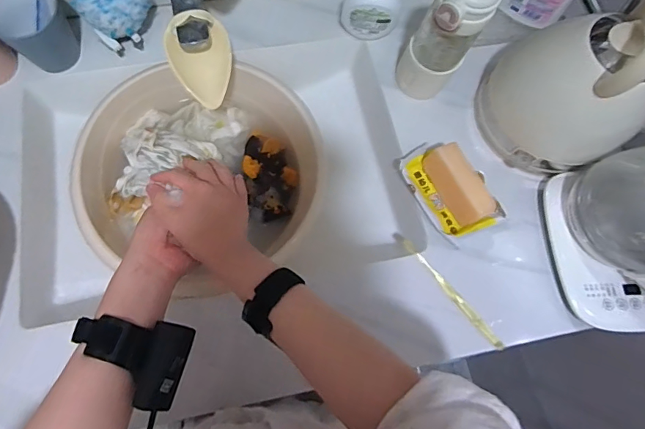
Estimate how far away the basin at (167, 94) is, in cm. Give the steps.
Edges: (70, 180), (318, 180)
True span across the view ≈ 36.4 cm
Span in the image = 318 - 70 = 248 px
Focal length ≈ 440 px
Distance = focal length · true span / span in the image = 440 · 36.4 / 248 = 64.6 cm
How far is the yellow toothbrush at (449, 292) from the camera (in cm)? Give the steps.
Edges: (397, 233), (501, 349)
True span across the view ≈ 20.4 cm
Span in the image = √((501 - 397)² + (349 - 233)²) = 156 px
Distance = focal length · true span / span in the image = 440 · 20.4 / 156 = 57.5 cm
